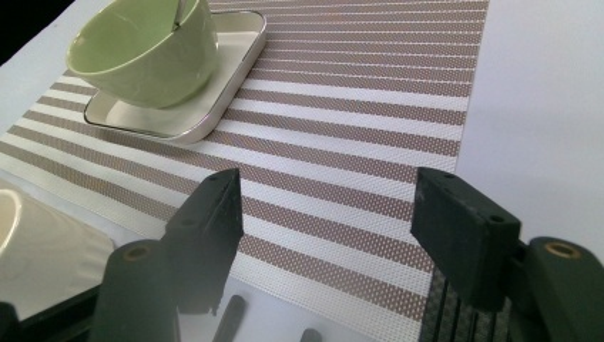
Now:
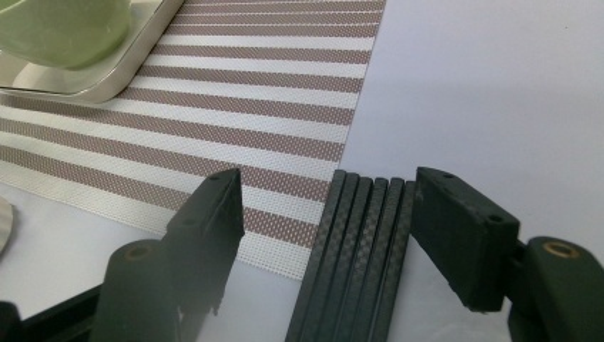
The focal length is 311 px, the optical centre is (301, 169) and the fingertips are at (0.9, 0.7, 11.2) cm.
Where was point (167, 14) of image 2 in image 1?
[251, 59]
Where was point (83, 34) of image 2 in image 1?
[178, 81]
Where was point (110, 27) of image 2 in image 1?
[200, 73]
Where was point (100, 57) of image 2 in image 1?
[187, 99]
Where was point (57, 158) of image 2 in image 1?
[149, 196]
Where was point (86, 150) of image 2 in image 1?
[175, 190]
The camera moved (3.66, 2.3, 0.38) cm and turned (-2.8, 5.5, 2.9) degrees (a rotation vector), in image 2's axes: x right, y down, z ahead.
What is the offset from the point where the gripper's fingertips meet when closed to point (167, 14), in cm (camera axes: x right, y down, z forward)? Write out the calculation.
Match in image 1: (251, 59)
Lens distortion: small
Corrected for the turn = (251, 59) rotated by (2.8, -5.5, -2.9) degrees = (212, 43)
Parallax in x = 212 - 167 = 45 px
Pixels from centre = 212 - 301 = -89 px
Depth = (focal length × move right - pixels from centre × move ahead) / parallax = (311 × 3.66 - (-89) × 0.38) / 45 = (1138.26 - (-33.82)) / 45 = 1172.08 / 45 = 26.0 cm
Right of the camera ≈ -11.3 cm
Down from the camera ≈ -13.1 cm
Offset = (right, down, depth) - fingertips = (-11.3, -13.1, 26.0) - (0.9, 0.7, 11.2) = (-12.2, -13.8, 14.8) cm
Would the fingertips close on that exact spot? no
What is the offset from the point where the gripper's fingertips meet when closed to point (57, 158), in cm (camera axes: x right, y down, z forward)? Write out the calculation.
Match in image 1: (149, 196)
Lens distortion: small
Corrected for the turn = (149, 196) rotated by (2.8, -5.5, -2.9) degrees = (112, 191)
Parallax in x = 112 - 57 = 55 px
Pixels from centre = 112 - 301 = -189 px
Depth = (focal length × move right - pixels from centre × move ahead) / parallax = (311 × 3.66 - (-189) × 0.38) / 55 = (1138.26 - (-71.82)) / 55 = 1210.08 / 55 = 22.0 cm
Right of the camera ≈ -17.5 cm
Down from the camera ≈ -0.8 cm
Offset = (right, down, depth) - fingertips = (-17.5, -0.8, 22.0) - (0.9, 0.7, 11.2) = (-18.4, -1.5, 10.8) cm
Would the fingertips close on that exact spot? no
